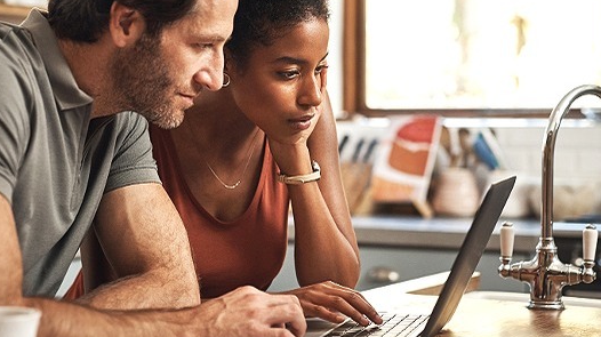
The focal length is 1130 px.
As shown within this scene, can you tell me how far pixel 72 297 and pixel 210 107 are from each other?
0.50 meters

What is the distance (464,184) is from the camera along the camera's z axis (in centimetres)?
451

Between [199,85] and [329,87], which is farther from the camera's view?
[329,87]

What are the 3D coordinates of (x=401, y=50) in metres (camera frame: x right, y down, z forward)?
(0.46, -0.53, 5.12)

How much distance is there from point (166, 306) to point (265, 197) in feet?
2.01

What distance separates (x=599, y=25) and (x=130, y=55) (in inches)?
126

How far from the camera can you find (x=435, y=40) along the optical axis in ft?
16.5

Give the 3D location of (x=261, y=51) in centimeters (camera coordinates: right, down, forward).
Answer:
(-8, -23, 226)

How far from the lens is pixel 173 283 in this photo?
199cm

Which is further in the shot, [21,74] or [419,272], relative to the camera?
[419,272]

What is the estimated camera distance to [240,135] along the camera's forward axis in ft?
8.23

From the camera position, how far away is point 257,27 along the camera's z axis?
2.26 m

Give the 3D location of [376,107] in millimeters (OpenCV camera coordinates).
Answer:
(347, -277, 5185)

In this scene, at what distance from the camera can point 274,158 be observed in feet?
8.26

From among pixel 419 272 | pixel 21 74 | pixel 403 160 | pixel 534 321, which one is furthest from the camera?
pixel 403 160

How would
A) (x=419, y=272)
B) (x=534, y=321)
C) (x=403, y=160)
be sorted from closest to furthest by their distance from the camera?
(x=534, y=321)
(x=419, y=272)
(x=403, y=160)

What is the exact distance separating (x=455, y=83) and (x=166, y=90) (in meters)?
3.25

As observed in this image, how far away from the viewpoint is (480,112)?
4.90 metres

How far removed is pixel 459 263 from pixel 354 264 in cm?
74

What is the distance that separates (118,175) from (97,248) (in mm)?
263

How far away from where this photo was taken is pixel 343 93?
519 centimetres

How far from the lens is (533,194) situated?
438cm
